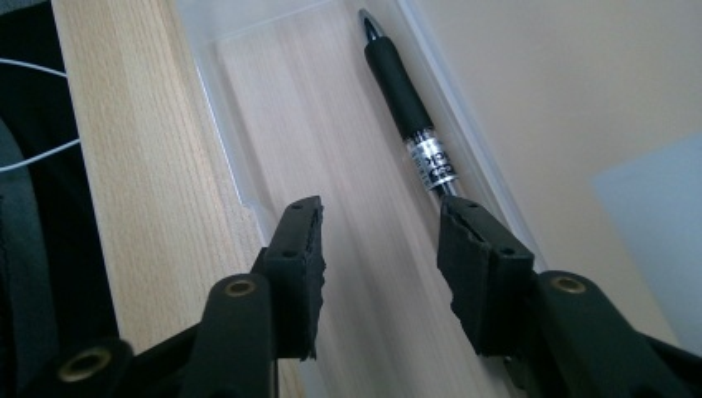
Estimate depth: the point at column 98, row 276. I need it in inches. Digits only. 7.8
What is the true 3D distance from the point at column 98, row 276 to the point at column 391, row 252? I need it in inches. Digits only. 6.8
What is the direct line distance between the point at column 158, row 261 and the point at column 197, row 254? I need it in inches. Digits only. 0.5
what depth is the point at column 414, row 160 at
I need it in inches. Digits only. 4.9
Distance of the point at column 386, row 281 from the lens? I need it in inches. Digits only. 4.7
